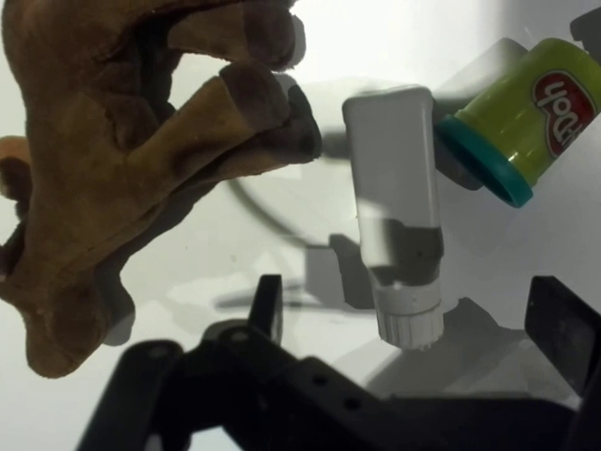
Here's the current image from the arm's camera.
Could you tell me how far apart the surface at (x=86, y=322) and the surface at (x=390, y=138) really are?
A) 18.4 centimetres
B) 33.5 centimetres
A
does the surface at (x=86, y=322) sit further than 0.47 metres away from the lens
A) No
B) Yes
A
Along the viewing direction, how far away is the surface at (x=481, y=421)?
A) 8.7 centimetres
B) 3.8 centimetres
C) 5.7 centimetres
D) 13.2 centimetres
A
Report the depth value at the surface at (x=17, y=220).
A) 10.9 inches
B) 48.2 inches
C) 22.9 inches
A
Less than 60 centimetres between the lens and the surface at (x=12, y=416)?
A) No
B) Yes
B
